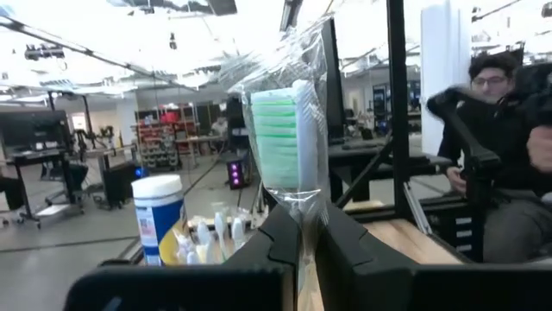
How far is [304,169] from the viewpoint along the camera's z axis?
0.087 meters

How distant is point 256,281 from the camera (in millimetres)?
35

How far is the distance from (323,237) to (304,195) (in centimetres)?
1.4

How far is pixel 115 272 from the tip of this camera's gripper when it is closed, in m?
0.081

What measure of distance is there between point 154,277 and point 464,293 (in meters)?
0.040

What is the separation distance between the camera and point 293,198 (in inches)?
3.49

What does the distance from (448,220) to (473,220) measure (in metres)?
0.065

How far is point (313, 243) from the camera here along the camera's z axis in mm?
88

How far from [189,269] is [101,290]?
0.039 feet

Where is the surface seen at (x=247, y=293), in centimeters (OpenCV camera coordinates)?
(-0.4, 1.7, 3.5)

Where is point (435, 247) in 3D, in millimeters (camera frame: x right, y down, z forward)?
(286, 162, 503)

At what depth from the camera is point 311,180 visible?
0.087m

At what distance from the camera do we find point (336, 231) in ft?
0.245

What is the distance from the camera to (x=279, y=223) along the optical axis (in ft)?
0.263

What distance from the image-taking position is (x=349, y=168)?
98.7cm

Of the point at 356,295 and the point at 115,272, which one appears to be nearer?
the point at 115,272

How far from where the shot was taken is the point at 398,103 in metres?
0.625

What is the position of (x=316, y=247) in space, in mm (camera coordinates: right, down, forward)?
(12, 28, 88)

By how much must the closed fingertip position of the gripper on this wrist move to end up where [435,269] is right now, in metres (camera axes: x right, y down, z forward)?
(0.010, -0.005, -0.074)
